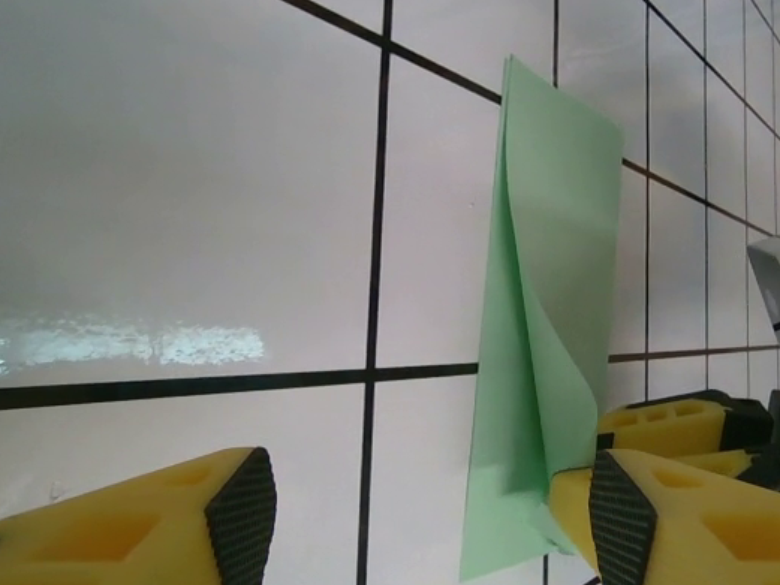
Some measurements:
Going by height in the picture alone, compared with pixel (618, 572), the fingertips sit higher.
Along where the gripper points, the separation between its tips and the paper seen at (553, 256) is 6 inches.
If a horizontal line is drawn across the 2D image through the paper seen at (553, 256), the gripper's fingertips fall below it.
